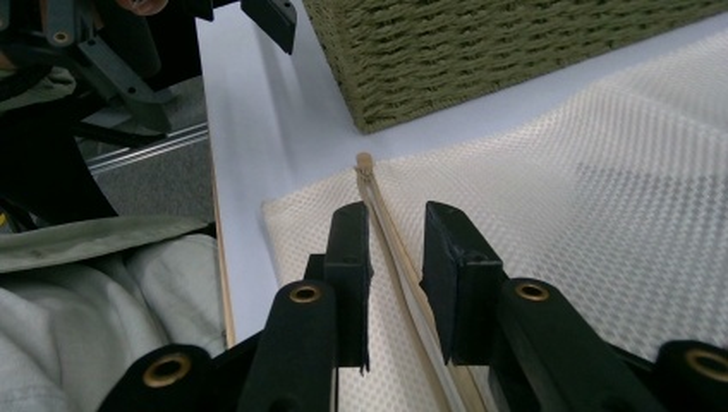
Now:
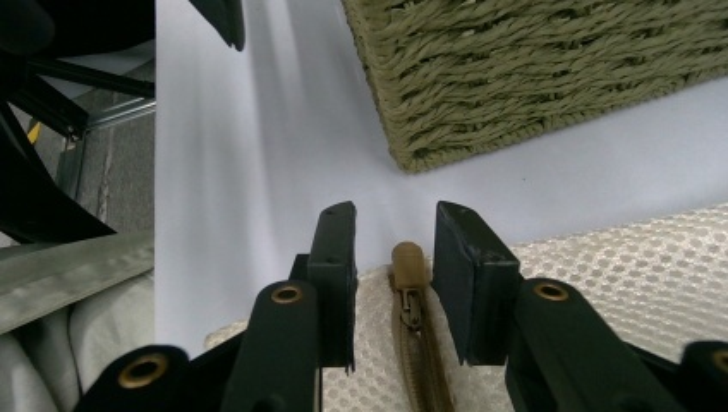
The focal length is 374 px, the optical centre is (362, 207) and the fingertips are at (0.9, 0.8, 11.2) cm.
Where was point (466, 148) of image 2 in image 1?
[393, 118]
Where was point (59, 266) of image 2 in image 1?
[120, 229]
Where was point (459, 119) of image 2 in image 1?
[387, 99]
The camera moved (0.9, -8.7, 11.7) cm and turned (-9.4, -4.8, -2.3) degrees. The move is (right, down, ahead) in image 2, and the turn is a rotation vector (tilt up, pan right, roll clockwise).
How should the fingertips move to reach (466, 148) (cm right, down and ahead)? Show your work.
In image 1: (393, 118)
Lens distortion: small
Without the rotation = (393, 118) rotated by (9.4, 4.8, 2.3) degrees = (433, 51)
Shift in y = 51 - 148 = -97 px
Pixels from centre = 51 - 207 = -156 px
Depth = (focal length × move down - pixels from centre × move ahead) / shift = (374 × (-8.7) - (-156) × 11.7) / (-97) = (-3253.8 - (-1825.2)) / (-97) = -1428.6 / (-97) = 14.7 cm
Right of the camera = (x - centre x) × depth / focal length = (466 - 362) × 14.7 / 374 = 4.1 cm
Down from the camera = (y - centre y) × depth / focal length = (148 - 207) × 14.7 / 374 = -2.3 cm
From the fingertips = (right, down, depth) - fingertips = (4.1, -2.3, 14.7) - (0.9, 0.8, 11.2) = (3.2, -3.1, 3.5) cm
Is that point where the fingertips would close? no
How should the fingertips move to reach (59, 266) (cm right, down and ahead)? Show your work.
In image 1: (120, 229)
Lens distortion: small
Without the rotation = (120, 229) rotated by (9.4, 4.8, 2.3) degrees = (162, 159)
Shift in y = 159 - 266 = -107 px
Pixels from centre = 159 - 207 = -48 px
Depth = (focal length × move down - pixels from centre × move ahead) / shift = (374 × (-8.7) - (-48) × 11.7) / (-107) = (-3253.8 - (-561.6)) / (-107) = -2692.2 / (-107) = 25.2 cm
Right of the camera ≈ -20.7 cm
Down from the camera ≈ 4.1 cm
From the fingertips = (right, down, depth) - fingertips = (-20.7, 4.1, 25.2) - (0.9, 0.8, 11.2) = (-21.6, 3.3, 14.0) cm
Is that point where the fingertips would close? no
